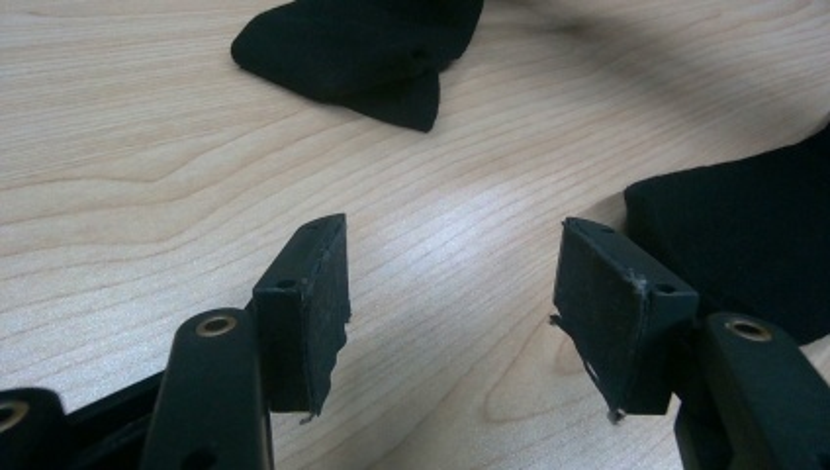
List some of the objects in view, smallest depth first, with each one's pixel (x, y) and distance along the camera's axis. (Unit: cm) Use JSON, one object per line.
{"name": "black cloth", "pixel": [380, 59], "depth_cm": 16.3}
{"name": "black cloth", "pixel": [752, 235], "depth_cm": 17.1}

